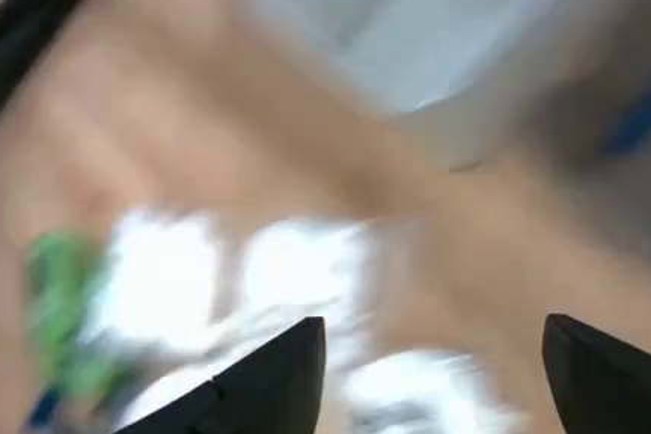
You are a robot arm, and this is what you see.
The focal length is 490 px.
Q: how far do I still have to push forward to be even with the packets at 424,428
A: roughly 0.078 m
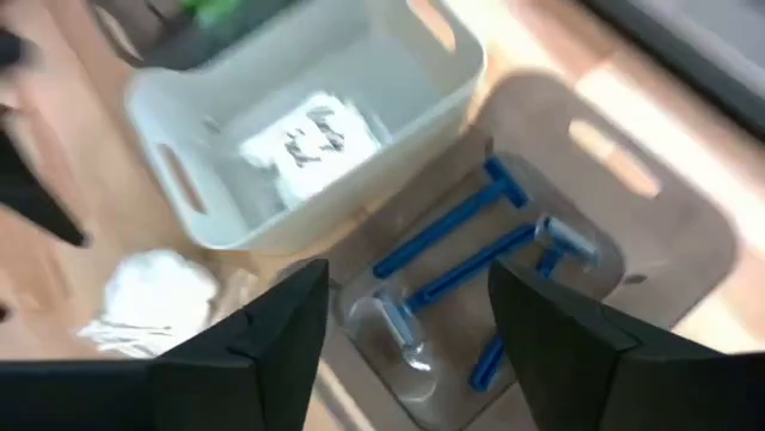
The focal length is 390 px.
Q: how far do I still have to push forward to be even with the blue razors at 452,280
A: roughly 0.126 m
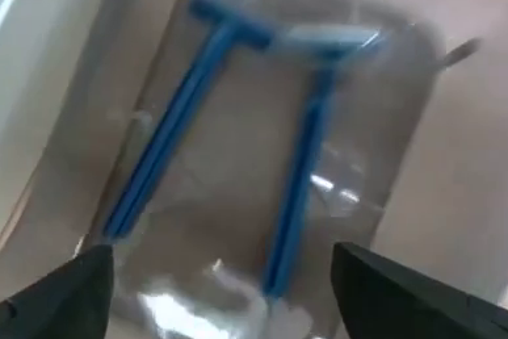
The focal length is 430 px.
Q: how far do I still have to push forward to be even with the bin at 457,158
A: roughly 0.083 m
